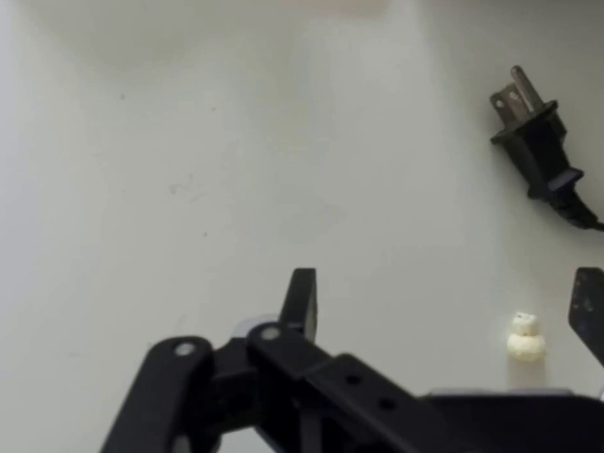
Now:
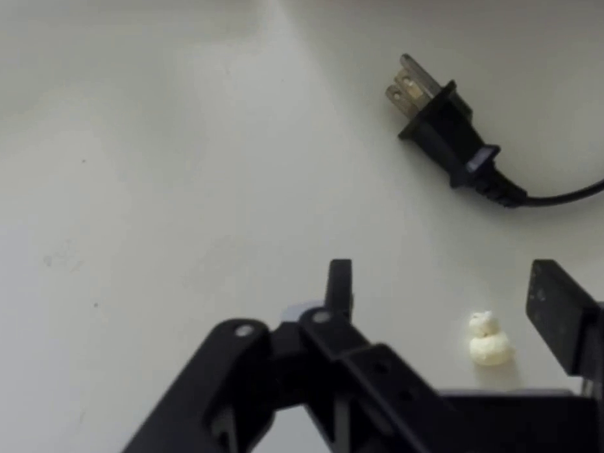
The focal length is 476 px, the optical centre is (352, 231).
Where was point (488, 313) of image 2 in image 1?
[532, 316]
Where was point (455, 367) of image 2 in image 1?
[491, 358]
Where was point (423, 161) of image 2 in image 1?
[508, 168]
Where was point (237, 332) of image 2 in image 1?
on the gripper
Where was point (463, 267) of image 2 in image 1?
[521, 271]
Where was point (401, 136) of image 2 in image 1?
[494, 140]
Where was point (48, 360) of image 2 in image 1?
[162, 270]
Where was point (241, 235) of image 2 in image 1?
[332, 201]
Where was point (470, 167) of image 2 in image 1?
[551, 185]
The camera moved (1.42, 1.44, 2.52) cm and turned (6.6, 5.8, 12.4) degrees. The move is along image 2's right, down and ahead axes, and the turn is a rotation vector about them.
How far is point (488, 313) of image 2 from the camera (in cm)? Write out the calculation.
Same point in image 1: (532, 316)
Lens distortion: small
Without the rotation = (532, 316) rotated by (-6.6, -5.8, -12.4) degrees = (502, 334)
Shift in y = 334 - 313 = 21 px
Pixels from centre = 334 - 231 = 103 px
Depth = (focal length · move down - pixels from centre · move ahead) / shift = (476 · 1.44 - 103 · 2.52) / 21 = (685.44 - 259.56) / 21 = 425.88 / 21 = 20.3 cm
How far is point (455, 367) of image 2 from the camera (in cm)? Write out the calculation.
Same point in image 1: (491, 358)
Lens distortion: small
Without the rotation = (491, 358) rotated by (-6.6, -5.8, -12.4) degrees = (474, 386)
Shift in x = 474 - 455 = 19 px
Pixels from centre = 474 - 352 = 122 px
Depth = (focal length · move right - pixels from centre · move ahead) / shift = (476 · 1.42 - 122 · 2.52) / 19 = (675.92 - 307.44) / 19 = 368.48 / 19 = 19.4 cm
